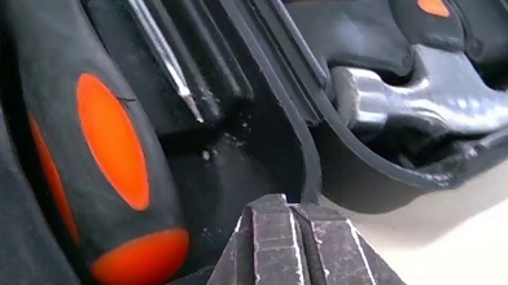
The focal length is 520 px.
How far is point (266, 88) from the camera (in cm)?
12.8
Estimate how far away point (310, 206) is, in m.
0.10
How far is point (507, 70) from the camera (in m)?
0.20
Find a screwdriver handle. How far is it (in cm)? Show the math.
Location: (105, 167)
Opposite edges: (32, 128), (129, 89)
Span in the image = √((129 - 32)² + (128 - 89)²) = 105 px
Real span ≈ 2.2 cm
Distance from the camera = focal length · real span / span in the image = 520 · 2.2 / 105 = 10.9 cm
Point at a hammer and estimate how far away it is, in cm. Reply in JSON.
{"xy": [445, 100], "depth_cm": 16.0}
